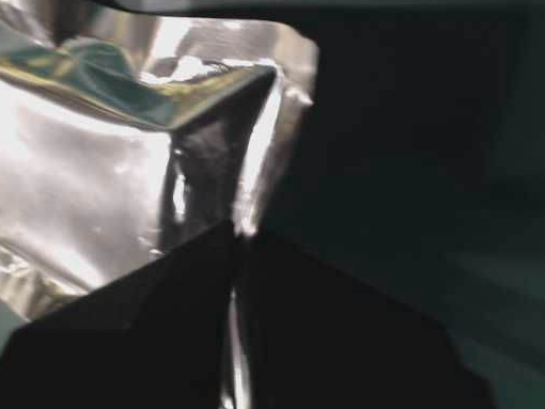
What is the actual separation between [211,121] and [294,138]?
2.1 centimetres

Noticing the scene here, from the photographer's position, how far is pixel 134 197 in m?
0.189

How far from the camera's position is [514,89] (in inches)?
5.24

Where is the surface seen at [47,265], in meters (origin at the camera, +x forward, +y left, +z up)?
(0.227, 0.075, -0.020)

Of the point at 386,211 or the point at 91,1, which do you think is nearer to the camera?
the point at 386,211

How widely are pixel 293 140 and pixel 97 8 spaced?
0.254 feet

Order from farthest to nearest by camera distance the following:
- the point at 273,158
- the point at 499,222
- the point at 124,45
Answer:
the point at 124,45 → the point at 273,158 → the point at 499,222

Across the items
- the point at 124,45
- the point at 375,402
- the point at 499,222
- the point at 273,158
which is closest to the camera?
the point at 375,402

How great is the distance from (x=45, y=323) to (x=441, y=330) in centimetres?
5.3

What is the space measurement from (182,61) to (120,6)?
0.036 metres

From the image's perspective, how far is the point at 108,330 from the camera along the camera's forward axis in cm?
9.3

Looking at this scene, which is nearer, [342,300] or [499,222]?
[342,300]

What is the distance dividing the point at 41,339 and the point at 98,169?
0.113 meters

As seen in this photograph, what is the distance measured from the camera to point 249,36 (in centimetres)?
16.7

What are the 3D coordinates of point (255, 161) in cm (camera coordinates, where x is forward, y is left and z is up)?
(16.9, 0.4, 1.0)

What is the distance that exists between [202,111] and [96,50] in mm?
49

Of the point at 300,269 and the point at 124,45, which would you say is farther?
the point at 124,45

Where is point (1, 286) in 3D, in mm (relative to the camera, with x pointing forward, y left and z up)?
(255, 101, -31)

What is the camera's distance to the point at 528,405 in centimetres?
7.9

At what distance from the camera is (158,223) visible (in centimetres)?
18.7

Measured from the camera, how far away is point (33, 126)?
0.690ft

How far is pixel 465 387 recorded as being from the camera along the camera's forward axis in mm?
79

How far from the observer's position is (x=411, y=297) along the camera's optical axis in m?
0.103
